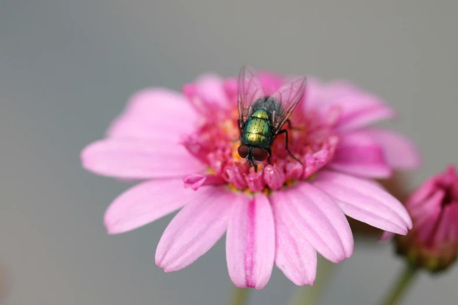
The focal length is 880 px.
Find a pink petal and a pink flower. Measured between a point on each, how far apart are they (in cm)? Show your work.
Pink petal: pixel (138, 159), depth: about 9.1 cm
Pink flower: pixel (245, 194), depth: about 8.7 cm
Offset in the image plane: about 1.1 cm
Depth offset = 9.1 - 8.7 = 0.4 cm
Total distance = sqrt(offset in the image plane^2 + depth offset^2) = sqrt(1.1^2 + 0.4^2) = 1.2 cm
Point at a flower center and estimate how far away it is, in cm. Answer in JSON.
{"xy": [278, 165], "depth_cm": 8.9}
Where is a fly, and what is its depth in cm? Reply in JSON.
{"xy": [264, 115], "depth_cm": 9.0}
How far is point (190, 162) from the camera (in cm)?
9.2
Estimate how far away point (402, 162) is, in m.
0.099
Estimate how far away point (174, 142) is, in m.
0.096
